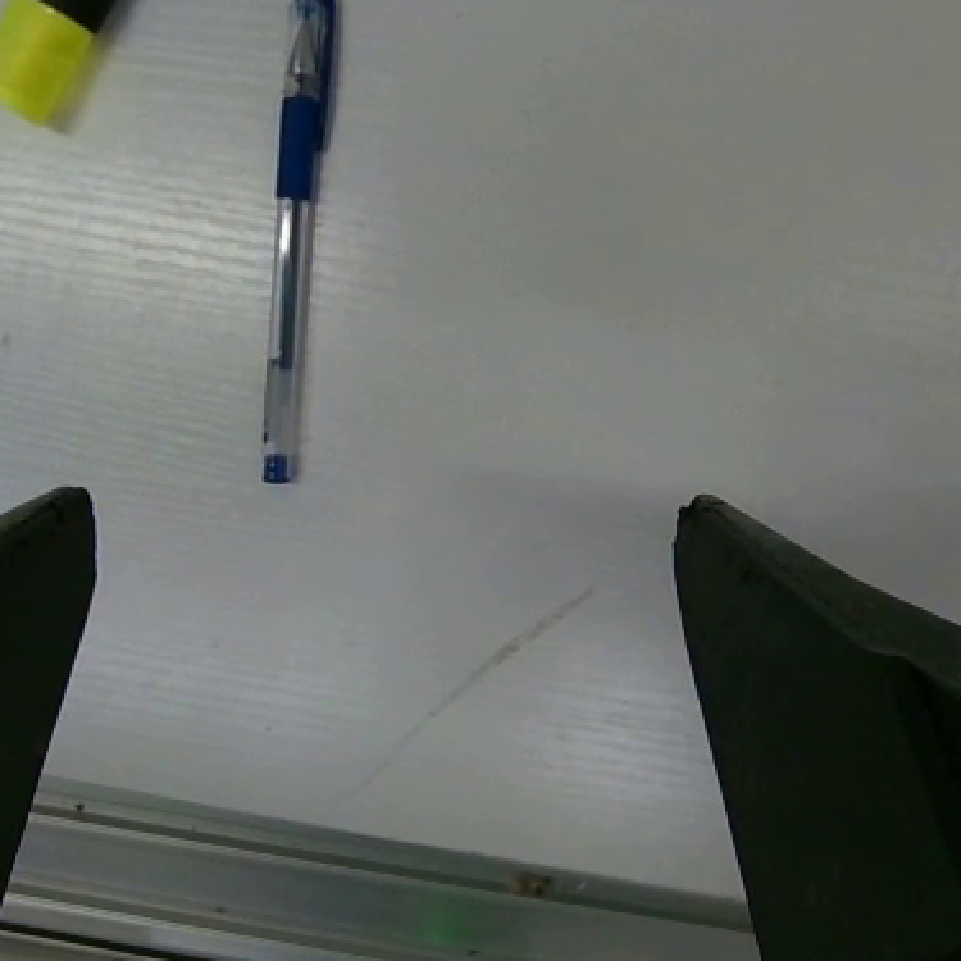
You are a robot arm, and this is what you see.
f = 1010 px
Q1. The blue pen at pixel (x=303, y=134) is to the right of the end effector, true?
A1. no

Q2. What forward advance puts the fingertips level with the blue pen?
A2. 16.1 centimetres from the fingertips.

